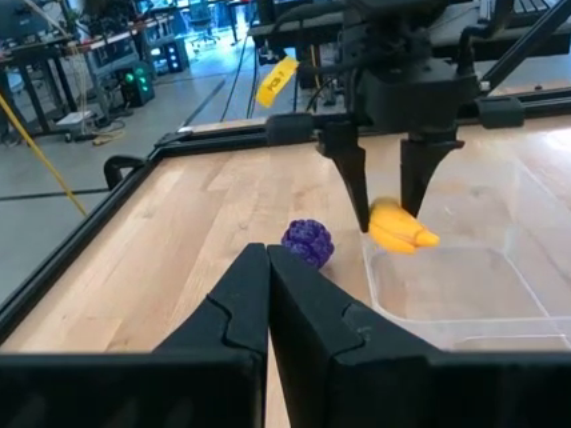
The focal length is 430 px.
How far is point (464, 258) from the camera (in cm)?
38.3
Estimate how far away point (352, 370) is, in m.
0.05
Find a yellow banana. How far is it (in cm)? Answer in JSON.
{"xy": [400, 234], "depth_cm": 31.0}
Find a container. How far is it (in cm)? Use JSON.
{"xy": [522, 286], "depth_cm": 33.9}
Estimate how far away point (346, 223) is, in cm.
47.0
